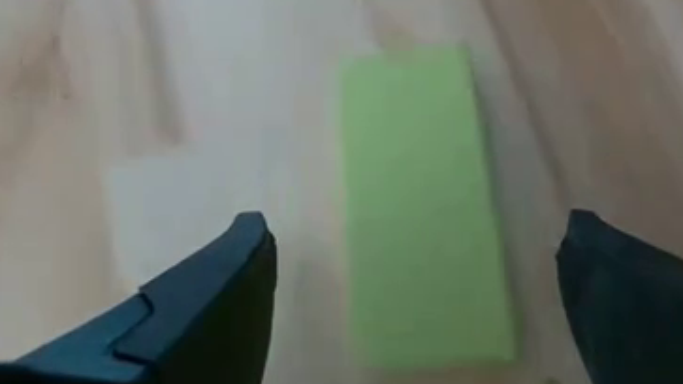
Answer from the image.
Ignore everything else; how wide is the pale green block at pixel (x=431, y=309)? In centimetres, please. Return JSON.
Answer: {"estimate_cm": 3.1}
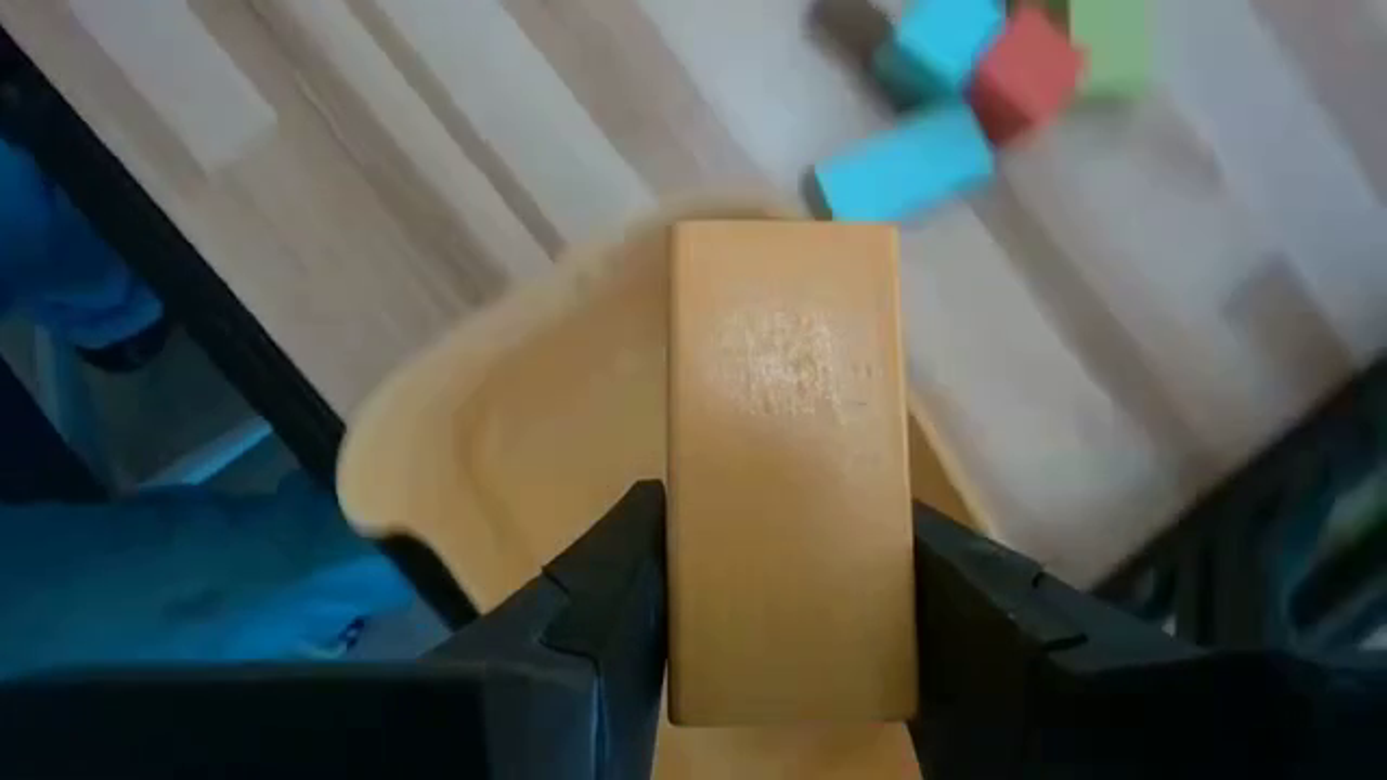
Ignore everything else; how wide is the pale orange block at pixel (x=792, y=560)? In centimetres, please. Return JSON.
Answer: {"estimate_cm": 2.9}
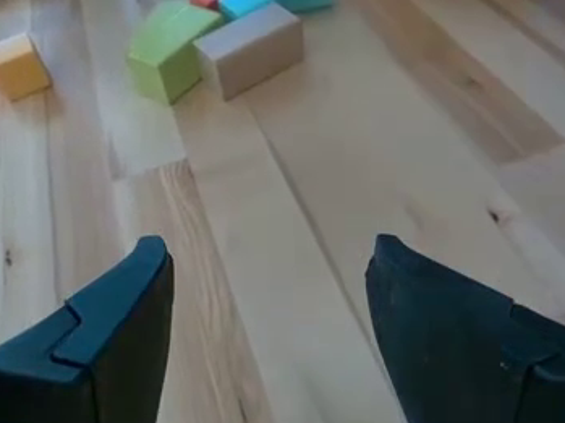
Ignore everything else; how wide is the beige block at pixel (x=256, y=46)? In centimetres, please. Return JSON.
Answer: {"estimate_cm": 3.8}
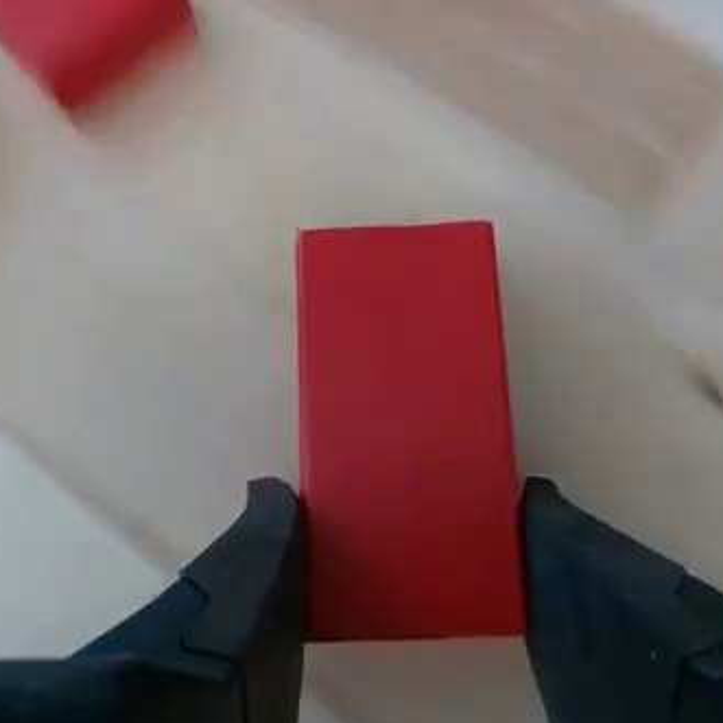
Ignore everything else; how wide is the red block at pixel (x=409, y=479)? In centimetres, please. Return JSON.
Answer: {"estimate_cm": 2.8}
